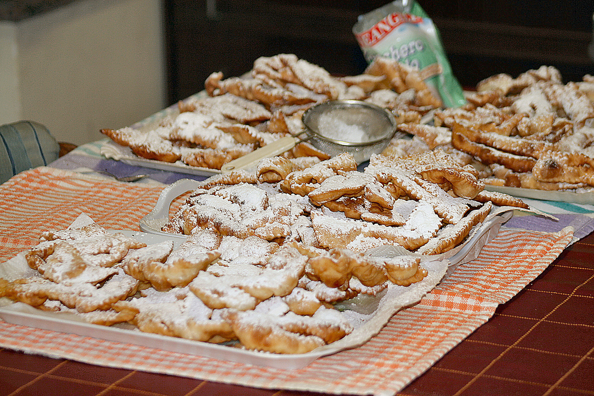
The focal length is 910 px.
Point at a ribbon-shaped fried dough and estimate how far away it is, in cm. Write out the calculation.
Position in the image: (165, 266)
Opposite edges: (124, 266), (218, 256)
Apparent size = √((218 − 124)² + (266 − 256)²) = 95 px
Real size ≈ 8.3 cm
Depth = focal length × real size ÷ apparent size = 910 × 8.3 ÷ 95 = 79.5 cm
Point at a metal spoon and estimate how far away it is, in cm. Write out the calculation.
Position in the image: (124, 177)
Opposite edges: (95, 171), (150, 175)
Apparent size = √((150 − 95)² + (175 − 171)²) = 55 px
Real size ≈ 6.9 cm
Depth = focal length × real size ÷ apparent size = 910 × 6.9 ÷ 55 = 114.2 cm
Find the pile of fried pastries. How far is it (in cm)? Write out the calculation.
Position in the image: (272, 111)
Opposite edges: (113, 139), (426, 75)
Apparent size = √((426 − 113)² + (139 − 75)²) = 319 px
Real size ≈ 46.2 cm
Depth = focal length × real size ÷ apparent size = 910 × 46.2 ÷ 319 = 131.8 cm
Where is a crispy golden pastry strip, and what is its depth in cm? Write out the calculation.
Position in the image: (377, 232)
Opposite edges: (315, 234), (440, 226)
Apparent size = √((440 − 315)² + (234 − 226)²) = 125 px
Real size ≈ 12.1 cm
Depth = focal length × real size ÷ apparent size = 910 × 12.1 ÷ 125 = 88.1 cm
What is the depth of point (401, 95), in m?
1.372
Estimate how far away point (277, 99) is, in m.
1.304
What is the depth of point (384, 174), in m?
0.929
